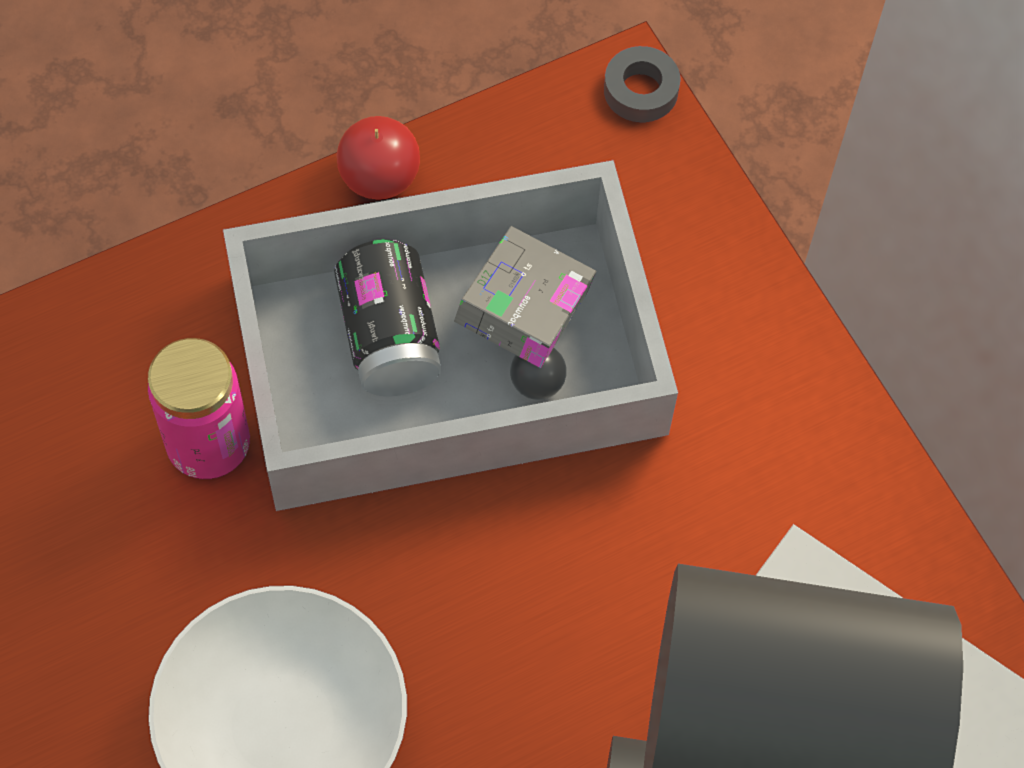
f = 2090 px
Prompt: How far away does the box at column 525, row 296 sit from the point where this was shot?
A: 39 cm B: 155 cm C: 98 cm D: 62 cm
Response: B: 155 cm

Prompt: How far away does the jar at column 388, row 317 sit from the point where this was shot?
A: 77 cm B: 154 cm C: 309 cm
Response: B: 154 cm

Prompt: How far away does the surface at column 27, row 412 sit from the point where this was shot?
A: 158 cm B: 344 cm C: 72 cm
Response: A: 158 cm

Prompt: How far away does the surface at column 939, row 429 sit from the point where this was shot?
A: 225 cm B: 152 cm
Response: A: 225 cm

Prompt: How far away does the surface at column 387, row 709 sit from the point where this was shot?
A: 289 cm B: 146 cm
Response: B: 146 cm

